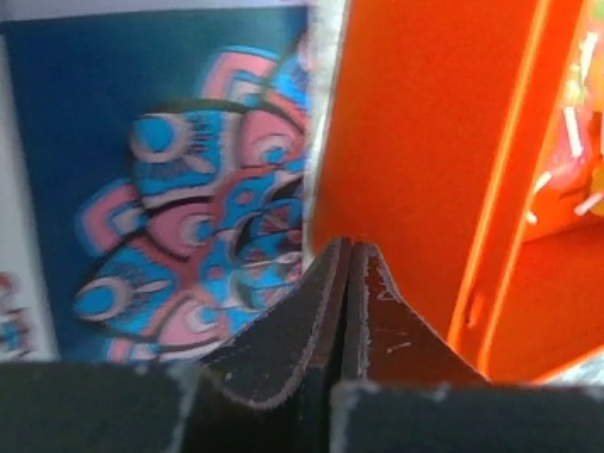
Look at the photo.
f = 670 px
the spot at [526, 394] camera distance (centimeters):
3.3
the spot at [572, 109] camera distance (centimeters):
21.0
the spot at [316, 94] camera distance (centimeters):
15.8
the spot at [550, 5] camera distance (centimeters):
11.2
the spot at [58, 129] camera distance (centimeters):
12.4
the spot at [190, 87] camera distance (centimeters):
13.2
